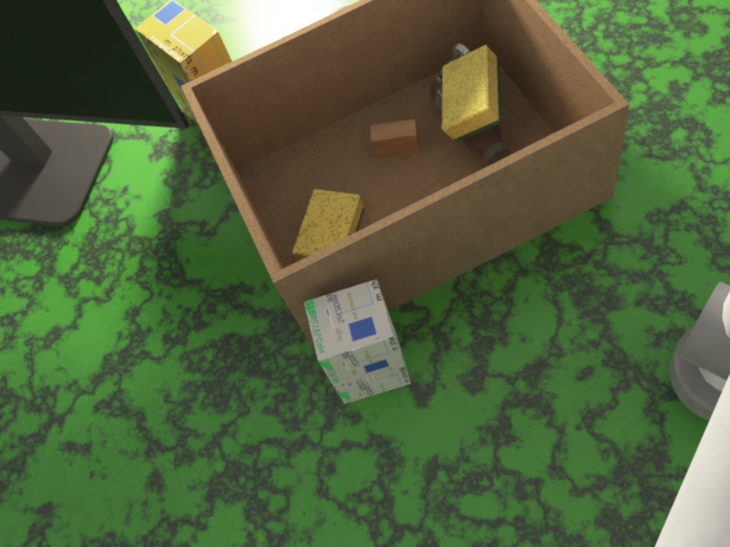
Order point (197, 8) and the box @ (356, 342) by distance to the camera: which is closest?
Closer: the box @ (356, 342)

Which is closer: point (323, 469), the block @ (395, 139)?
Looks like point (323, 469).

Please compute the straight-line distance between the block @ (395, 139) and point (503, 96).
About 6.5 inches.

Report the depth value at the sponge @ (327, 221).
About 37.7 inches.

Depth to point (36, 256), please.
41.6 inches.

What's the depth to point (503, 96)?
About 40.9 inches from the camera.

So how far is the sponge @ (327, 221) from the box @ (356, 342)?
About 9.1 inches.

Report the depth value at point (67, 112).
Estimated at 37.8 inches.

